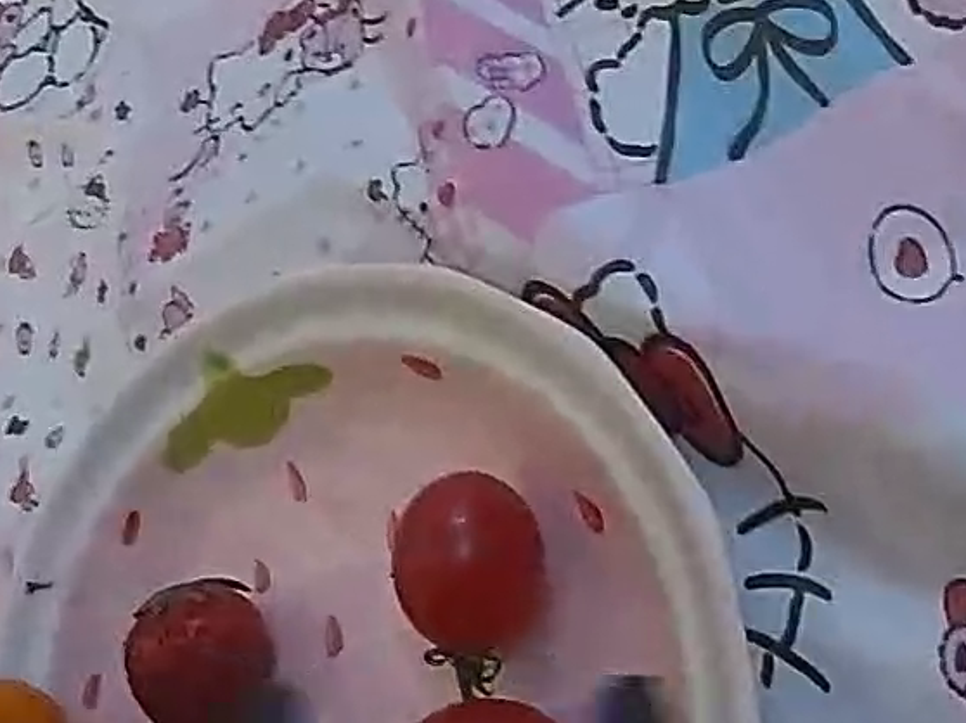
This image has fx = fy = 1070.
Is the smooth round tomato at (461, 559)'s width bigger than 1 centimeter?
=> Yes
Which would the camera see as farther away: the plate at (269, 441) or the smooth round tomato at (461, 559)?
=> The plate
